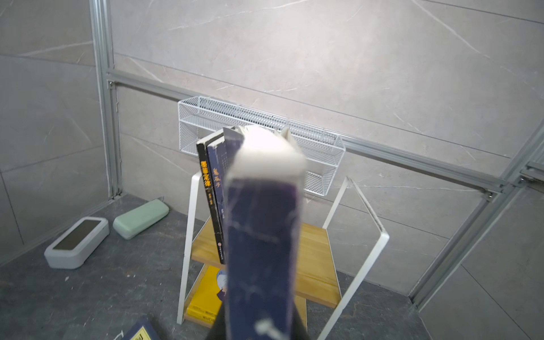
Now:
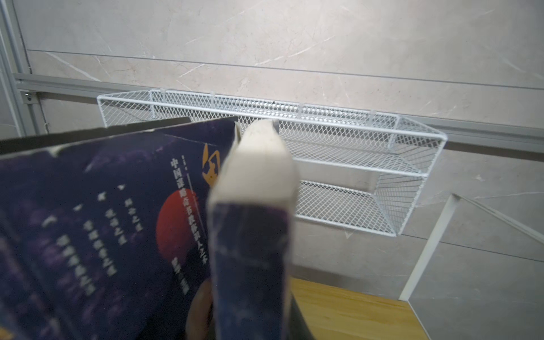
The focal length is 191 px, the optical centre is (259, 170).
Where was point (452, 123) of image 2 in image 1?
[366, 143]
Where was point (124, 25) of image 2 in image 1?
[186, 52]
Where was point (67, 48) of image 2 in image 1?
[144, 57]
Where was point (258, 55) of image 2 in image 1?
[267, 86]
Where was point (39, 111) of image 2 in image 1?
[115, 94]
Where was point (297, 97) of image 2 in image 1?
[286, 114]
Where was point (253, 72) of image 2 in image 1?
[262, 95]
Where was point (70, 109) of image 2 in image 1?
[137, 96]
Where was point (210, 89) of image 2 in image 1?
[235, 100]
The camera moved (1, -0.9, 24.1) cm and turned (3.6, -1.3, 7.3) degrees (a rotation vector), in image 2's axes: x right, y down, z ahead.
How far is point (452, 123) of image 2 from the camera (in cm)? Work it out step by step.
Match in image 1: (366, 143)
Lens distortion: small
Corrected for the turn = (366, 143) rotated by (-3.6, 1.3, -7.3) degrees = (367, 141)
Shift in x = 367 - 452 = -85 px
Pixels from centre = 367 - 259 = 108 px
Depth = (focal length * move right - pixels from centre * move ahead) / shift = (191 * 1 - 108 * 24.1) / (-85) = (191 - 2602.8) / (-85) = -2411.8 / (-85) = 28.4 cm
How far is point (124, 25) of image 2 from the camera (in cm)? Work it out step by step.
Match in image 1: (186, 52)
Lens distortion: small, but non-square pixels can throw off triangulation
Estimated depth: about 36.1 cm
